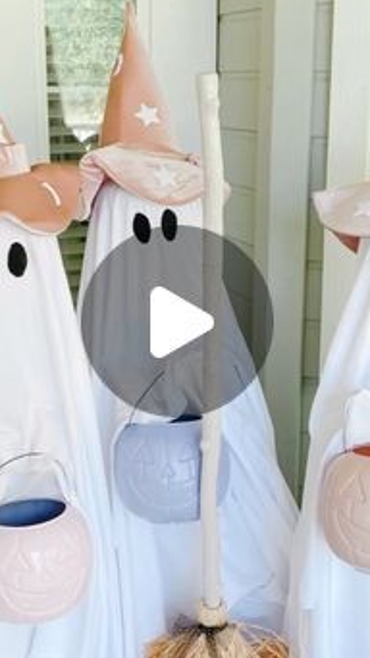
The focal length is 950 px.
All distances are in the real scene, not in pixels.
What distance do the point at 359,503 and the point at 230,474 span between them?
1.41 ft

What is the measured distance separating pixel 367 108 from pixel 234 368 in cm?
57

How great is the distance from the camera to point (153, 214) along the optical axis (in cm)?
165

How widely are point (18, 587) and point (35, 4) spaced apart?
1.16m

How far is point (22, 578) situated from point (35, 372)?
13.4 inches

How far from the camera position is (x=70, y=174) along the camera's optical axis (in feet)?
5.16

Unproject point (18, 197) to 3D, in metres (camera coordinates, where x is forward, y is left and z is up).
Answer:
(1.48, 0.26, 0.21)

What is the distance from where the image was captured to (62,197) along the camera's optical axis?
153cm

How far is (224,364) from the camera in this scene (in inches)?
65.4

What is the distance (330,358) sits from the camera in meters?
1.55

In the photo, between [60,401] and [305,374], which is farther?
[305,374]

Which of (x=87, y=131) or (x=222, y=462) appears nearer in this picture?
(x=222, y=462)

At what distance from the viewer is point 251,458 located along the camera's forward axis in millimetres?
1759

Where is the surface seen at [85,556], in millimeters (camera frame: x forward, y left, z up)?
(1454, 151, -348)

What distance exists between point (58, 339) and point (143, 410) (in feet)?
0.65

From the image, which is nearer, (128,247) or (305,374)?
(128,247)

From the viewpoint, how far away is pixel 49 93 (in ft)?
6.55

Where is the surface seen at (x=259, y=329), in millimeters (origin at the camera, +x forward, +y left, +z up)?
(2058, -160, -2)

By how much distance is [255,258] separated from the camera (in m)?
2.01

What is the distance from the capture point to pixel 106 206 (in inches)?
65.1

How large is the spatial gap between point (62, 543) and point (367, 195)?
719 millimetres
